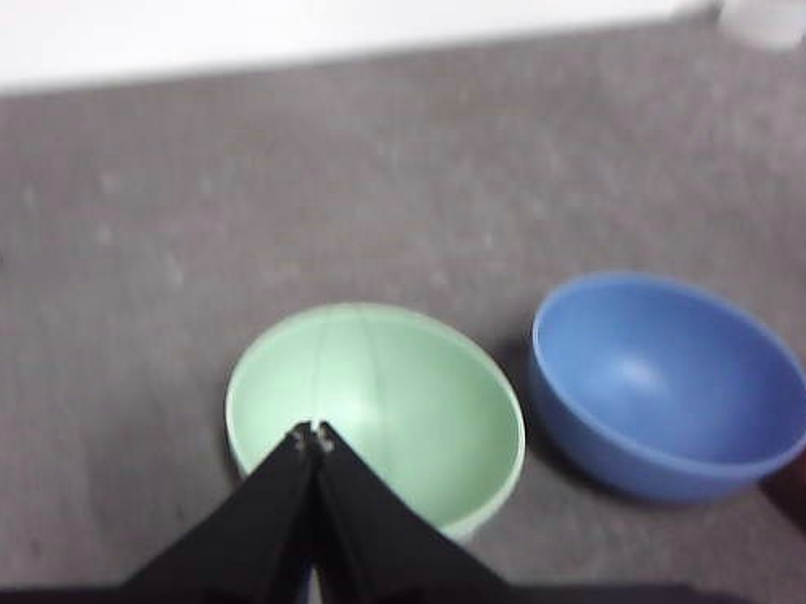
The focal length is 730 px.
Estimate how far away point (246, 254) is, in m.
0.57
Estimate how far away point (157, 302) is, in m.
0.53
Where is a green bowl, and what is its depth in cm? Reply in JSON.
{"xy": [417, 398], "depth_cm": 43.3}
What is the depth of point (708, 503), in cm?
43.0
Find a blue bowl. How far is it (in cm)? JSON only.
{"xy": [664, 390], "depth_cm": 47.1}
